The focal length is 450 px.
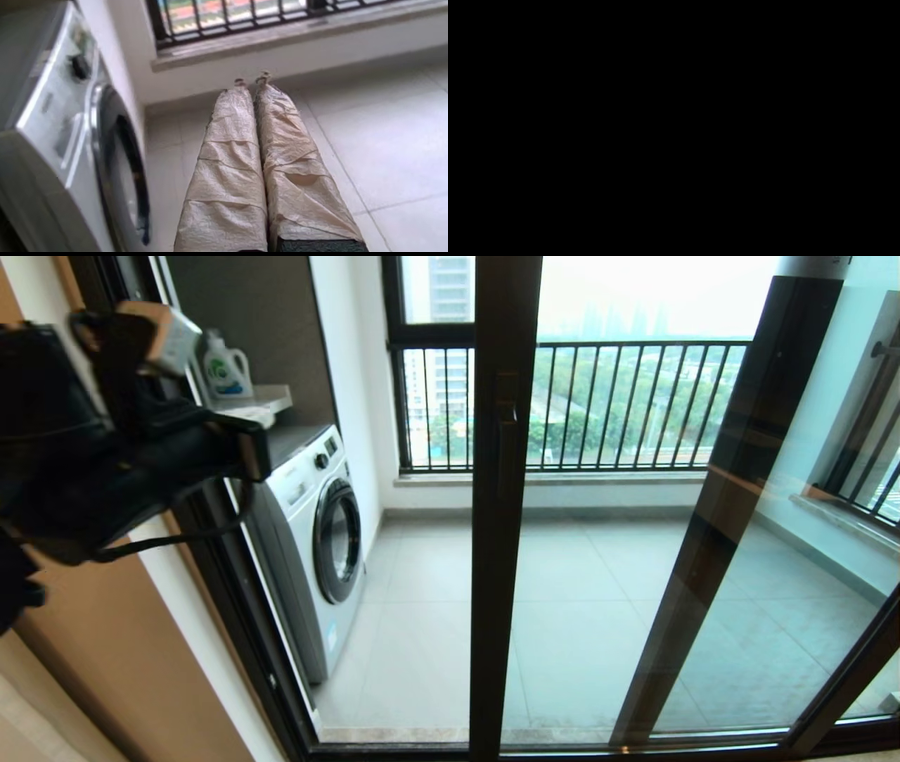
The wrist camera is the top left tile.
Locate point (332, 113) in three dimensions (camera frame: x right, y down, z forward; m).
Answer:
(0.469, -0.054, 1.941)

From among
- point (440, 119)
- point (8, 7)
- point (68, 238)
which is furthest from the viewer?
point (440, 119)

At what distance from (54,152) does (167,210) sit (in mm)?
975

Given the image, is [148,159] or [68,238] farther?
[148,159]

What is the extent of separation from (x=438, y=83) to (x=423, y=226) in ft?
2.710

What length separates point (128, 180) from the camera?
1176 millimetres

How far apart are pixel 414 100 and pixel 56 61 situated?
5.148ft

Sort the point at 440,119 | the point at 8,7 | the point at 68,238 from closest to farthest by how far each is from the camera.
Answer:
the point at 68,238 → the point at 8,7 → the point at 440,119

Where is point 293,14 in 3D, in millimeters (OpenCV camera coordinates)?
(326, -525, 2101)

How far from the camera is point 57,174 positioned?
68.7cm

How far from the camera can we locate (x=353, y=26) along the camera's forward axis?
2.034 meters

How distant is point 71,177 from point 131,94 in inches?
45.97

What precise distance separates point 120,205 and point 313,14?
1505mm

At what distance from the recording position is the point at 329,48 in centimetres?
208.0

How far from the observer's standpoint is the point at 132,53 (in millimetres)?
1952

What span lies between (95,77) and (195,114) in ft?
3.510

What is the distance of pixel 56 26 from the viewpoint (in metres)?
0.972

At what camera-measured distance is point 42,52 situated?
2.797 ft

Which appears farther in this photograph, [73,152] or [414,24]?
[414,24]

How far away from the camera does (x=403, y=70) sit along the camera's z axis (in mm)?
2113

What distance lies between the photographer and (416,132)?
1.778 meters

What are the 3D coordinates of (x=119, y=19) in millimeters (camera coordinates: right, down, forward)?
(-440, -445, 1855)
